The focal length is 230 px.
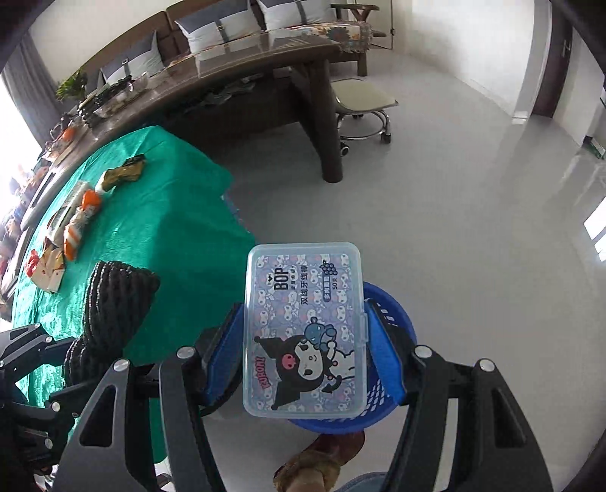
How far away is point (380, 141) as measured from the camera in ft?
2.92

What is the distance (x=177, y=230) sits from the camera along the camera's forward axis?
21.5 cm

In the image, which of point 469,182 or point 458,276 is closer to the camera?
point 458,276

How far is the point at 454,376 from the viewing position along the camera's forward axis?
0.06 meters

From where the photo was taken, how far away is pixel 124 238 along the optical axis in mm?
208

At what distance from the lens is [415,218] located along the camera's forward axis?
693 mm

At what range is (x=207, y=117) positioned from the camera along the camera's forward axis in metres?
0.73

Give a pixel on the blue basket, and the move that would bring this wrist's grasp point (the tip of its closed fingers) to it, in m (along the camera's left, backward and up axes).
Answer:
[394, 314], offset (-0.149, -0.220, -0.067)

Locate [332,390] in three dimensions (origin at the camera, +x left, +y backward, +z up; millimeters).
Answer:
(-13, -87, -60)

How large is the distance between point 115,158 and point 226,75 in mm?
303

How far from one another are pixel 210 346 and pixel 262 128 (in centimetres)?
93.8

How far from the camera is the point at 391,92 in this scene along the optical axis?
3.719 ft

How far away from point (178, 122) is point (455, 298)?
112.1 cm

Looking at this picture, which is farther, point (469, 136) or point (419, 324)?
point (469, 136)

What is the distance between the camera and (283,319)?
0.10 meters

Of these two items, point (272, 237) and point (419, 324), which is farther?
point (272, 237)

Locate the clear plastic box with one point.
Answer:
(303, 329)

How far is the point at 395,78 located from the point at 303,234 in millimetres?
1506

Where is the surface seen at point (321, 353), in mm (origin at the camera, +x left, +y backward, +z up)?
(-8, -95, -45)
